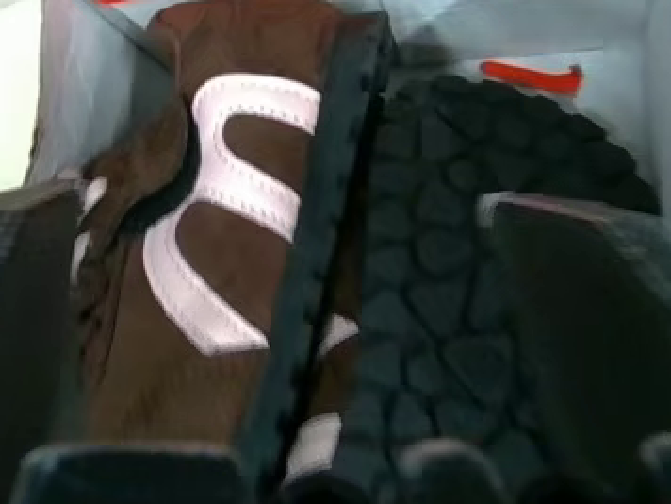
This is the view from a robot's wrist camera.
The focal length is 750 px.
How far off is the shoes at pixel (244, 231) from the point at (613, 0), in cm? Roughly is fine. Tell me briefly.
Estimated: 10 centimeters.

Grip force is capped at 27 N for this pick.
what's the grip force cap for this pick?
27 N

What's the camera depth reading for the point at (506, 395), in cm? Roughly is fine. Tell me briefly.
Roughly 14 centimeters.

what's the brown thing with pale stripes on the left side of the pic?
a shoe

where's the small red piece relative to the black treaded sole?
It's next to the sole, just beyond its rounded end.

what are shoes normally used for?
wearing on your feet

Length of the straight line joining the point at (413, 270) and the point at (506, 395), in cm? Roughly is fine. Answer in a sentence.
The distance is about 3 centimeters.

Tell me the distance from the viewpoint to the point at (251, 27). [cm] Roughly is fine. Answer in a sentence.
Its depth is about 17 centimeters.

